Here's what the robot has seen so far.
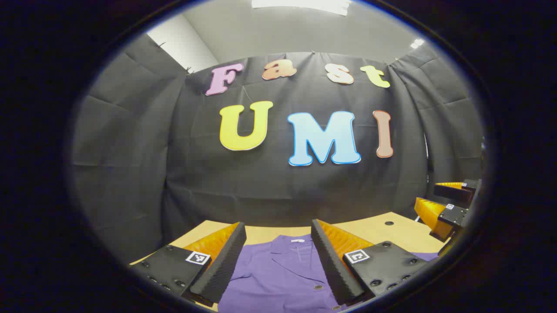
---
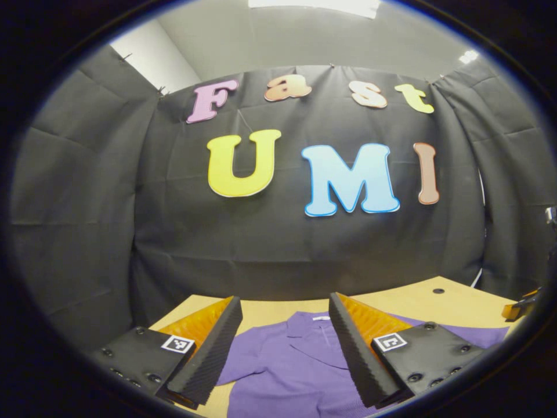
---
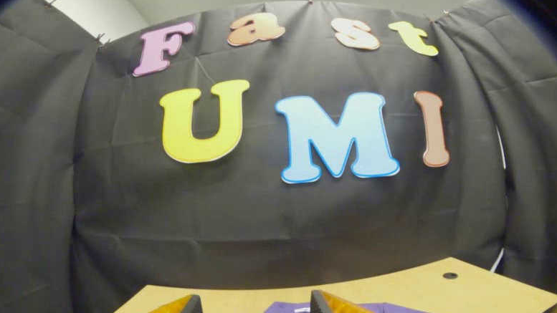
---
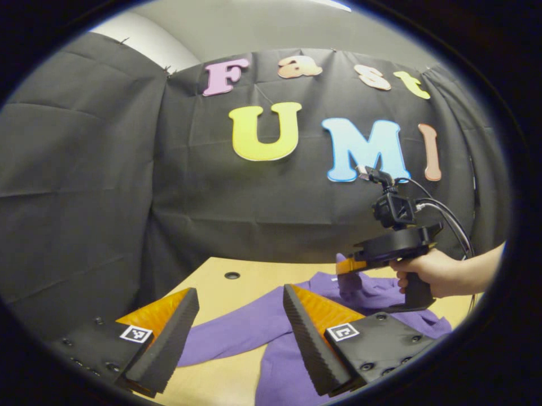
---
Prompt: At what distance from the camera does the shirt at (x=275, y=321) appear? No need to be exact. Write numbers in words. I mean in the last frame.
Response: Three hundred forty millimetres

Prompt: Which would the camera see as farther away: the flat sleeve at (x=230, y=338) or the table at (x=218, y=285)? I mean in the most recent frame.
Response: The table

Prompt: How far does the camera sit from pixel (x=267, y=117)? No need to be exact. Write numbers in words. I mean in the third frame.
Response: Eight hundred twenty-six millimetres

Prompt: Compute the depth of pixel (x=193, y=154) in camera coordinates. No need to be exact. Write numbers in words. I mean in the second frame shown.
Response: Eight hundred ninety-two millimetres

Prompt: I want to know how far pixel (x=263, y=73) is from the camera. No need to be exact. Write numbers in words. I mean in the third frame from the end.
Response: Nine hundred twenty-seven millimetres

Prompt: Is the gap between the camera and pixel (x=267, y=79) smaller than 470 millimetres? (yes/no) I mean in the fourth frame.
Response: No

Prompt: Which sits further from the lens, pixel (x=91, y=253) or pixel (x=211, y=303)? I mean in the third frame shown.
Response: Pixel (x=91, y=253)

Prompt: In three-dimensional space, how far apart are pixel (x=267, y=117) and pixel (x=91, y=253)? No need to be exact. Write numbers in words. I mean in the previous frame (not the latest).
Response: One thousand sixty-seven millimetres

